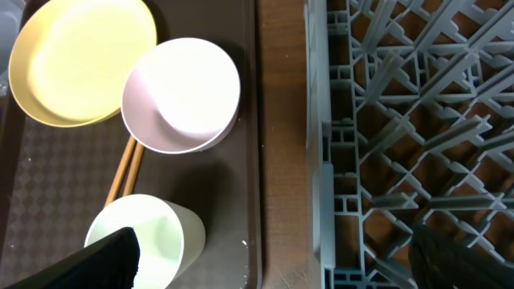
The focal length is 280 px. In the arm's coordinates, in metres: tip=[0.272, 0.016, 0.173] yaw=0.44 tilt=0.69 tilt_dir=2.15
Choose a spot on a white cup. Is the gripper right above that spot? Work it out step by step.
White cup: pixel (138, 215)
Spot straight below the gripper: (289, 232)
Offset right in the picture: about -0.115 m
Offset up in the picture: about 0.013 m
Picture right, in the arm's axes = (cos(yaw), sin(yaw)) = (cos(0.44), sin(0.44)) = (0.905, 0.426)
Picture up, in the arm's axes = (-sin(yaw), cos(yaw)) = (-0.426, 0.905)
Move = offset right * picture right + offset up * picture up = -0.115 * (0.905, 0.426) + 0.013 * (-0.426, 0.905) = (-0.110, -0.037) m
Target = tip + move = (0.272, 0.016) + (-0.110, -0.037) = (0.162, -0.021) m
Distance to move = sqrt((-0.110)^2 + (-0.037)^2) = 0.116 m
Lined up (within 0.02 m)? 0.116 >= 0.02, so no
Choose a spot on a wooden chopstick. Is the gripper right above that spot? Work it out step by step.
Wooden chopstick: pixel (129, 162)
Spot straight below the gripper: (289, 232)
Offset right in the picture: about -0.171 m
Offset up in the picture: about 0.071 m
Picture right, in the arm's axes = (cos(yaw), sin(yaw)) = (cos(0.44), sin(0.44)) = (0.905, 0.426)
Picture up, in the arm's axes = (-sin(yaw), cos(yaw)) = (-0.426, 0.905)
Move = offset right * picture right + offset up * picture up = -0.171 * (0.905, 0.426) + 0.071 * (-0.426, 0.905) = (-0.185, -0.009) m
Target = tip + move = (0.272, 0.016) + (-0.185, -0.009) = (0.087, 0.007) m
Distance to move = sqrt((-0.185)^2 + (-0.009)^2) = 0.185 m
Lined up (within 0.02 m)? 0.185 >= 0.02, so no
